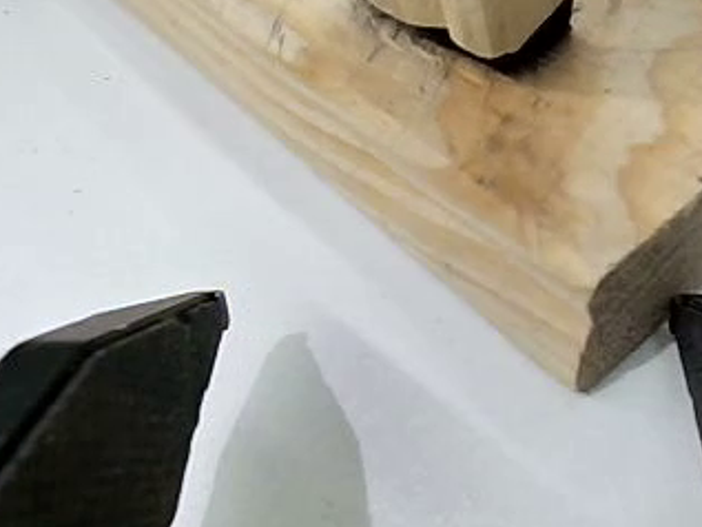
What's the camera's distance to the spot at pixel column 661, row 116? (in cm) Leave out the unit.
8.9
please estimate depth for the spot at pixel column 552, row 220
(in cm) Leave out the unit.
8.3
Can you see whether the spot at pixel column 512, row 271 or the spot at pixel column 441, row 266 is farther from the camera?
spot at pixel column 441, row 266
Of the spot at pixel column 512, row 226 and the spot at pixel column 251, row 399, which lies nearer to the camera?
spot at pixel column 512, row 226
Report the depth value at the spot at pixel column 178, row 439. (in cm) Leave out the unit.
8.5
